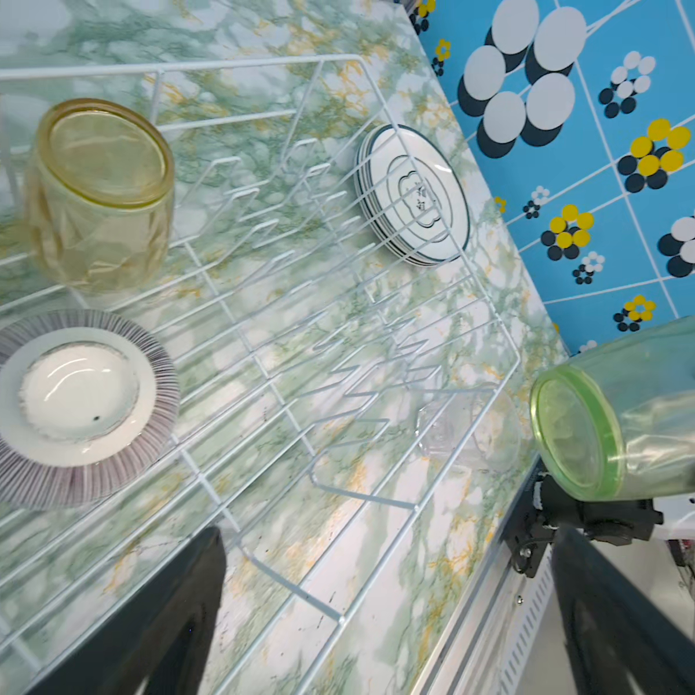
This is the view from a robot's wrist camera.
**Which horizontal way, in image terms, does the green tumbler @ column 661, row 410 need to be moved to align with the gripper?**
Left.

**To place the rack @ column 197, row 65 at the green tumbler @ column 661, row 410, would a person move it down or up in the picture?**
Down.

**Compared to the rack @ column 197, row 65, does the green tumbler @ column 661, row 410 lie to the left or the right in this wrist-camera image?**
Right.

